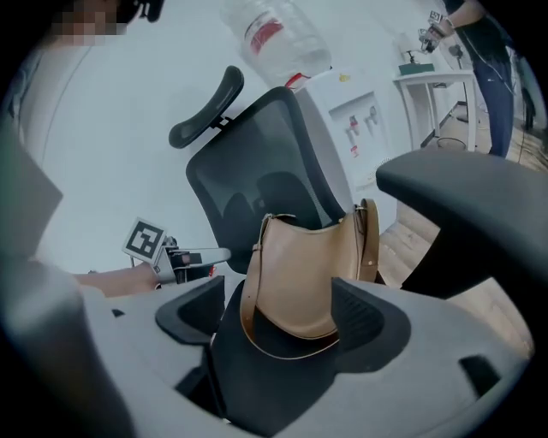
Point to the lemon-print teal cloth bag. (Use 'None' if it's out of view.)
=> None
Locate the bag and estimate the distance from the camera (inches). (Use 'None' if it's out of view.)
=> (300,281), 9.4 inches
